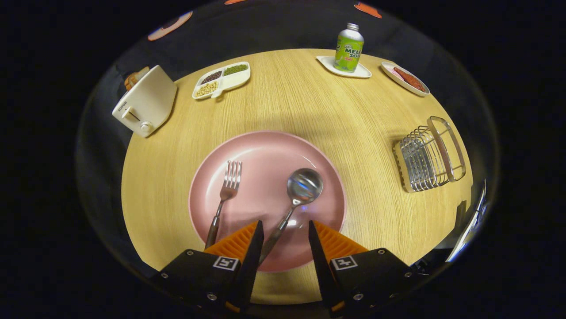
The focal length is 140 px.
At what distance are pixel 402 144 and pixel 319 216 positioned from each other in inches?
7.19

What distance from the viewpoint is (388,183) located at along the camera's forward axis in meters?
0.18

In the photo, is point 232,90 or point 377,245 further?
point 232,90

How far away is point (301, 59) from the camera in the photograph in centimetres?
32.1

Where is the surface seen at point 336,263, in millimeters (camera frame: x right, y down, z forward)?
(29, 66, 62)

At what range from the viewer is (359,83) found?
0.27 meters

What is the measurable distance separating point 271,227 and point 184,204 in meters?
0.16

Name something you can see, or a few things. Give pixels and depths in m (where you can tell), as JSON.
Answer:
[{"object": "spoon", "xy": [297, 198], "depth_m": 0.169}, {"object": "wire cutlery holder", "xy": [430, 154]}, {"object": "wooden table", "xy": [309, 102], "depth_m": 0.250}, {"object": "fork", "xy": [224, 196], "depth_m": 0.185}, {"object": "pink plate", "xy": [265, 150], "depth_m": 0.207}]

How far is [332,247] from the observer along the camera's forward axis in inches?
3.60

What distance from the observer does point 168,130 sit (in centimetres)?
25.8

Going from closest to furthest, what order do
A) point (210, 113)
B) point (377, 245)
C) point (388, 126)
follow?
point (377, 245) < point (388, 126) < point (210, 113)

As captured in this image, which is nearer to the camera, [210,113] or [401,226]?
[401,226]

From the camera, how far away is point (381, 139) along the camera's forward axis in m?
0.21

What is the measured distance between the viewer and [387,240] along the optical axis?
0.15 m

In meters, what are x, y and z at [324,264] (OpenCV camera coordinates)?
(0.025, 0.075, 0.071)

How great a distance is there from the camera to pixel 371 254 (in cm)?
6.4

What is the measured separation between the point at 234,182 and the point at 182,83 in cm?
50.4

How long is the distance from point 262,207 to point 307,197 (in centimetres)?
6.3
